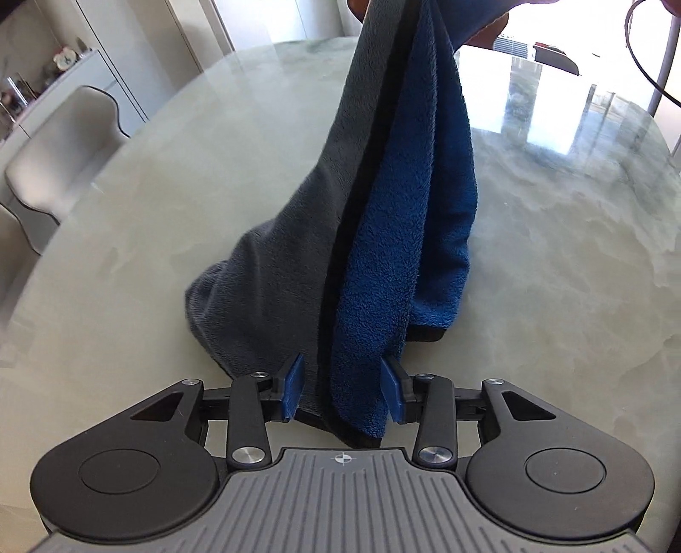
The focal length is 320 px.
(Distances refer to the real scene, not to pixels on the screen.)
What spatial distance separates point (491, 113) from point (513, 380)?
0.278m

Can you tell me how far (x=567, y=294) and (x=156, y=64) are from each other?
5.037 ft

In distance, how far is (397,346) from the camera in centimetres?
14.9

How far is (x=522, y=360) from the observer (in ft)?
0.576

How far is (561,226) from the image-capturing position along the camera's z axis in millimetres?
210

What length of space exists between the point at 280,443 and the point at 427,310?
12.3cm

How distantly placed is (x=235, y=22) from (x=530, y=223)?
140.8 cm

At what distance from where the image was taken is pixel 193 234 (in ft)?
0.926

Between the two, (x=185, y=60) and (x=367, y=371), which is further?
(x=185, y=60)

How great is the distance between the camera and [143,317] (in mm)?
250

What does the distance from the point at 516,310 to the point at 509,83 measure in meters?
0.324

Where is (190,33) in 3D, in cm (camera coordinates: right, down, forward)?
(-66.5, -111.9, 95.1)

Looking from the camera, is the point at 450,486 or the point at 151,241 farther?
the point at 151,241

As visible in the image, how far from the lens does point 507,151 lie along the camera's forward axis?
255mm

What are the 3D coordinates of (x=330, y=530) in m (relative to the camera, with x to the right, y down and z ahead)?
(-0.002, 0.039, 0.041)

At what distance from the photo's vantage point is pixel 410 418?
9.7 centimetres

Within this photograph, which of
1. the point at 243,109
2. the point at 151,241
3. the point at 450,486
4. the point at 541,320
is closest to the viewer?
the point at 450,486

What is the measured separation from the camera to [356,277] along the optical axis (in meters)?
0.138

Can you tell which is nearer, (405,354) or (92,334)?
(405,354)

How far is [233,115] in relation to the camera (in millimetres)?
380

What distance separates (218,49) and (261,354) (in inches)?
56.50

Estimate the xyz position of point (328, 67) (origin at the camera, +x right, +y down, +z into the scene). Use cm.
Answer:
(-1.9, -33.0, 39.7)

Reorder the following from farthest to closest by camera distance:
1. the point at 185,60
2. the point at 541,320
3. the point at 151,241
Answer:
the point at 185,60
the point at 151,241
the point at 541,320
